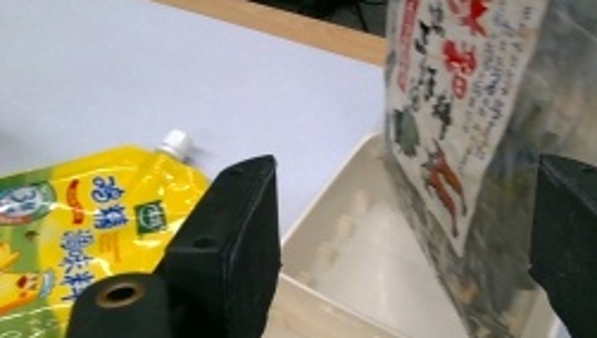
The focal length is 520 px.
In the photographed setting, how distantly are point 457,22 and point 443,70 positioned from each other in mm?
23

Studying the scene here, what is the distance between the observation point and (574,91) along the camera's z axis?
0.144 m

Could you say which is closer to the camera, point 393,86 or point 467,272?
point 467,272

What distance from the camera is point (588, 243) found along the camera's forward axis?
0.075 metres

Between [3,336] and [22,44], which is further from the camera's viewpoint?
[22,44]

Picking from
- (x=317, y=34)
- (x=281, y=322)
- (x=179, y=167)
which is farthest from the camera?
(x=317, y=34)

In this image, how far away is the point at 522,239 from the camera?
0.591 ft

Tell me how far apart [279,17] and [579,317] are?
21.86 inches

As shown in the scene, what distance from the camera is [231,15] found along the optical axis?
23.80 inches

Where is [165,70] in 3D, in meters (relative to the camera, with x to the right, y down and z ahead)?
(-0.125, -0.094, 0.509)

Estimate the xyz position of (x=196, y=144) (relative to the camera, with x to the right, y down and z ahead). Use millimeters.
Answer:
(-82, -20, 432)

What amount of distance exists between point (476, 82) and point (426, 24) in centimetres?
4.7

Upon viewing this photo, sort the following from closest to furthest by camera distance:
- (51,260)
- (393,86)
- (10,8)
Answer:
(393,86), (51,260), (10,8)

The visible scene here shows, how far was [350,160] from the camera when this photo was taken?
1.084ft

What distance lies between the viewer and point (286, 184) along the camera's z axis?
0.392 metres

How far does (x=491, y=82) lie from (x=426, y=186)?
7.7 cm

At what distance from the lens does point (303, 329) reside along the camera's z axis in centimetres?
28.8

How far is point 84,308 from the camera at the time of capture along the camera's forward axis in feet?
0.219

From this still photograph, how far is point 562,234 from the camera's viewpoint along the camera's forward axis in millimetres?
84

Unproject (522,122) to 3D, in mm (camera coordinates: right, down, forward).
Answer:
(77, -16, 169)

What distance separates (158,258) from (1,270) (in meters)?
0.093

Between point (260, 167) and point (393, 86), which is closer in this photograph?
point (260, 167)

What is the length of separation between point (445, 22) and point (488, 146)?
0.058 metres
